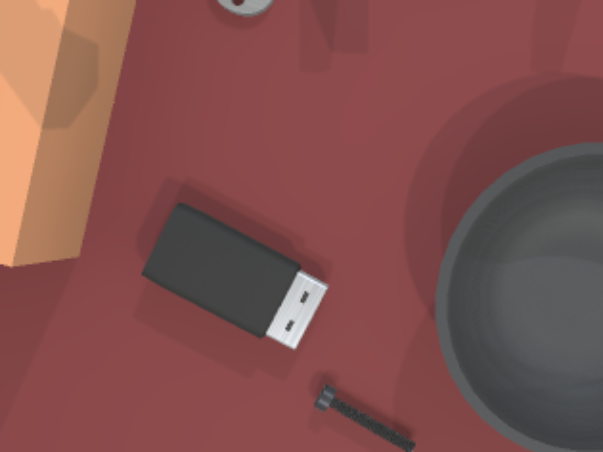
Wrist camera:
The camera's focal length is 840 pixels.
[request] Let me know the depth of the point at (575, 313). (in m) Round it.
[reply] 0.23 m
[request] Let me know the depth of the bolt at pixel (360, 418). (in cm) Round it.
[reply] 24 cm
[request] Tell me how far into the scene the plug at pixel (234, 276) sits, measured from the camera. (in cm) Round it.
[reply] 23 cm
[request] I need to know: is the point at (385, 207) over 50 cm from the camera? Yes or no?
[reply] no
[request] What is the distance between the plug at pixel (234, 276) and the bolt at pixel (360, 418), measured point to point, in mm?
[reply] 54 mm
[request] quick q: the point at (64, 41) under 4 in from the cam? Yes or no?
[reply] no
